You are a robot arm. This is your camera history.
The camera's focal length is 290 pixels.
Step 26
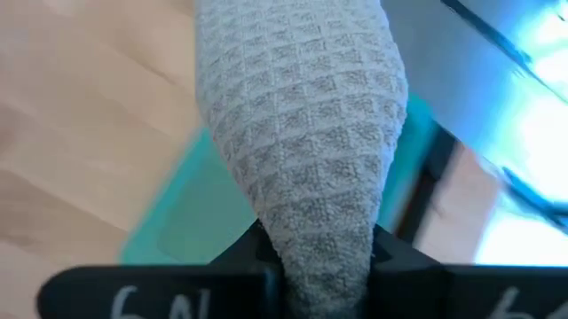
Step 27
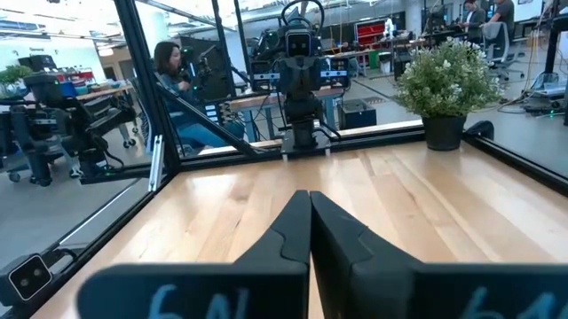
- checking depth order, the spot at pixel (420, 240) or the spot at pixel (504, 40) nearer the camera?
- Closer: the spot at pixel (420, 240)
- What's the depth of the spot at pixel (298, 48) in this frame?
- It's roughly 23.0 inches from the lens.
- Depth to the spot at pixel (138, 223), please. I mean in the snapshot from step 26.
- Maybe 10.9 inches.
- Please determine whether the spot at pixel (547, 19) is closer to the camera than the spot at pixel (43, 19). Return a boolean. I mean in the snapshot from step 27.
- true
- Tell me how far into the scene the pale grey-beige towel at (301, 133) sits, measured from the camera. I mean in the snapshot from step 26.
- About 2.7 inches from the camera.
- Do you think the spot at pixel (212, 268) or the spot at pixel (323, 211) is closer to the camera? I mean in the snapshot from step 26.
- The spot at pixel (212, 268) is nearer.
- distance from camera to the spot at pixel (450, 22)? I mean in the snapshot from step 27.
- The camera is 180.3 inches from the spot at pixel (450, 22).
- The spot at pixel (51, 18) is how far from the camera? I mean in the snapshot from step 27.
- Maybe 166.9 inches.
